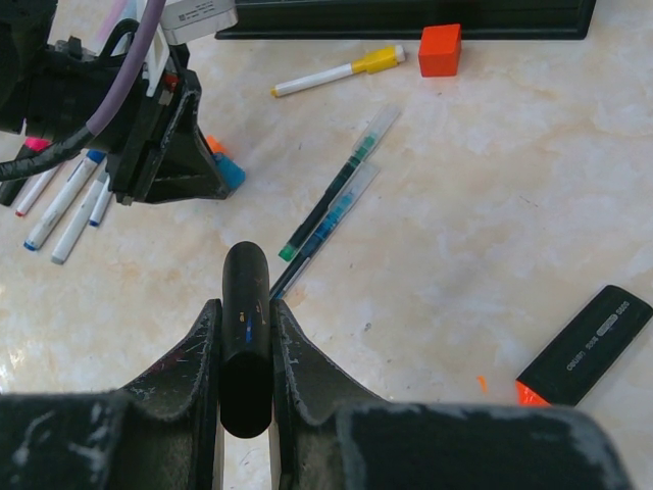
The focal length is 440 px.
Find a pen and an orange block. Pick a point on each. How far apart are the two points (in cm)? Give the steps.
Pen: pixel (368, 142), depth ≈ 33.1 cm
Orange block: pixel (441, 36), depth ≈ 31.1 cm
Gap in the image plane ≈ 8.6 cm
Depth gap = 33.1 - 31.1 = 2.0 cm
Distance = √(gap in the image plane² + depth gap²) = √(8.6² + 2.0²) = 8.8 cm
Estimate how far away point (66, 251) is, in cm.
43.4
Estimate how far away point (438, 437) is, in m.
0.033
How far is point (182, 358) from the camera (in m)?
0.093
